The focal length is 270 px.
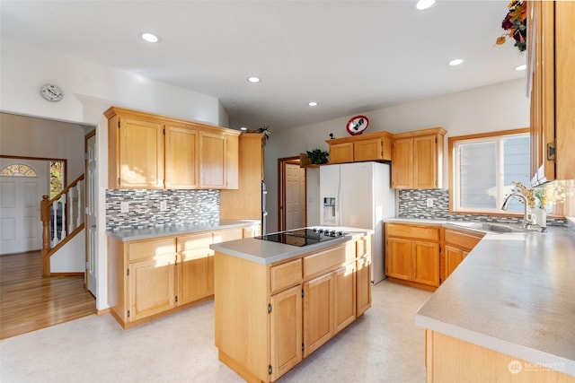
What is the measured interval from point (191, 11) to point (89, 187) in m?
2.60

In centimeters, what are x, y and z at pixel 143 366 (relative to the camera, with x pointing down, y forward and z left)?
(133, 207, 109)

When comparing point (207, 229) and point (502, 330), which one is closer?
point (502, 330)

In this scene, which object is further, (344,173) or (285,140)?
(285,140)

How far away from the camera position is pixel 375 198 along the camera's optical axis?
3.79 meters

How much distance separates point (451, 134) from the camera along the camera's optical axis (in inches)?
151

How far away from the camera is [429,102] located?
402cm

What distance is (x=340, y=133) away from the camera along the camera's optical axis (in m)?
4.99

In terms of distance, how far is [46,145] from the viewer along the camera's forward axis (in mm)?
5777

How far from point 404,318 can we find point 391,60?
105 inches

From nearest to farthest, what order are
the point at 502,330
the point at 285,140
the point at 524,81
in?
1. the point at 502,330
2. the point at 524,81
3. the point at 285,140

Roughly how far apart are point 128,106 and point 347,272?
3008mm

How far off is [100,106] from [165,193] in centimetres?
118

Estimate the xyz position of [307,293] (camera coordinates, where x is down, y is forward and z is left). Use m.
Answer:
(0.76, 2.03, -0.15)

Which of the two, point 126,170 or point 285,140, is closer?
point 126,170

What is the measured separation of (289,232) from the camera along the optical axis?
2643 millimetres

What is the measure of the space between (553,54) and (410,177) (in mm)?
3356

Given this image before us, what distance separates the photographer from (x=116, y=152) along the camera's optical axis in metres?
2.81

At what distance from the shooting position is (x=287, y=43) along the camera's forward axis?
250 centimetres

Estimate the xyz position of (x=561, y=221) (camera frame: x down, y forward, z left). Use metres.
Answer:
(0.34, 3.01, -3.02)

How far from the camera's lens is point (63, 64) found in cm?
272

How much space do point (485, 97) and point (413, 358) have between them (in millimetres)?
3322

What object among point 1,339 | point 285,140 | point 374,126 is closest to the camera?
point 1,339
